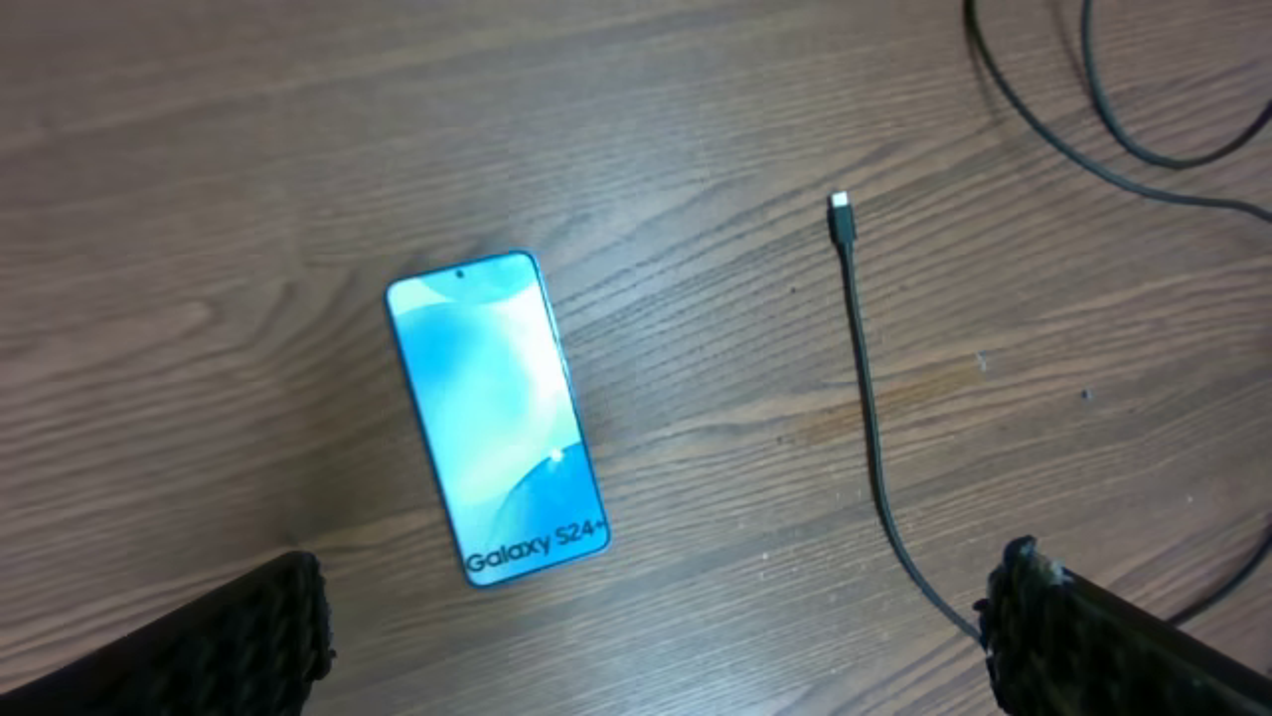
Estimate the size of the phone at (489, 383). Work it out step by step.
True size ≈ 15.5 cm
Edge pixels: (457, 266), (540, 567)
Size in the image = sqrt((540 - 457)^2 + (567 - 266)^2) = 312 px
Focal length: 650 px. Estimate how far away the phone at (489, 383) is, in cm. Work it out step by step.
Depth = focal length * true size / size in the image = 650 * 15.5 / 312 = 32.3 cm
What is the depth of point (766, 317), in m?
0.353
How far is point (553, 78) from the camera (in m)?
0.330
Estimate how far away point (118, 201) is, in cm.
29.4
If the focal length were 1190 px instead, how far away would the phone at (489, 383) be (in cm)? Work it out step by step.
Depth = focal length * true size / size in the image = 1190 * 15.5 / 312 = 59.1 cm
